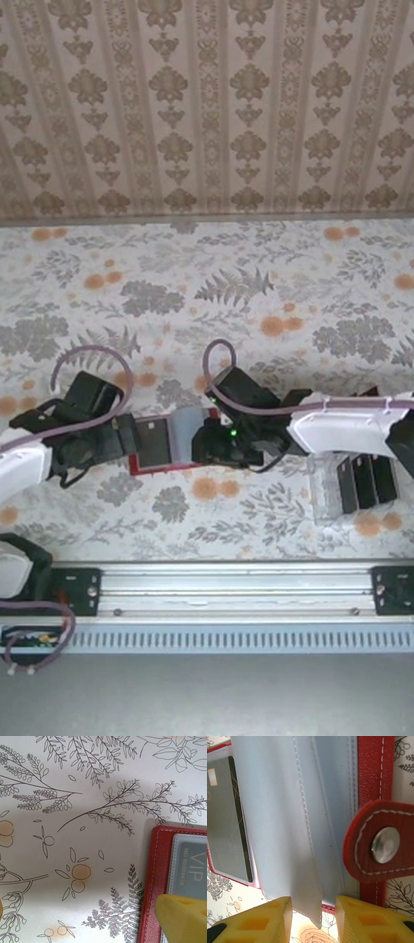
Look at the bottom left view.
1. What distance lies between the carded sleeve near (197, 865) and the tips of the gripper?
8 centimetres.
